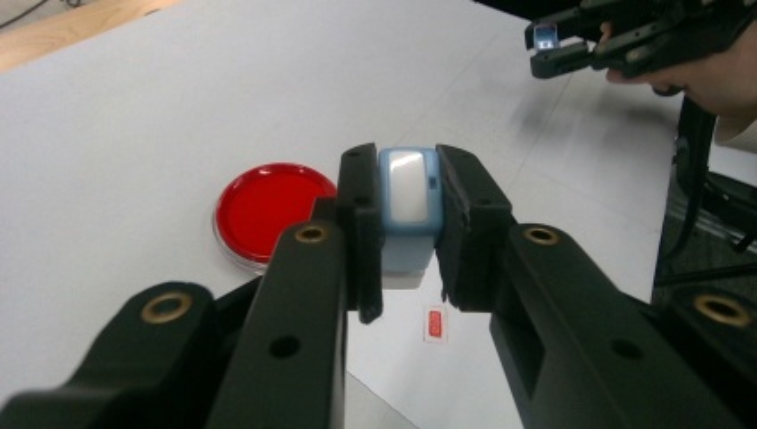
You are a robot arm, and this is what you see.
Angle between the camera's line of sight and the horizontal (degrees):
51 degrees
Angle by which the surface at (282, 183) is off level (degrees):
3 degrees
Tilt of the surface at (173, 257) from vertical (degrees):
90 degrees
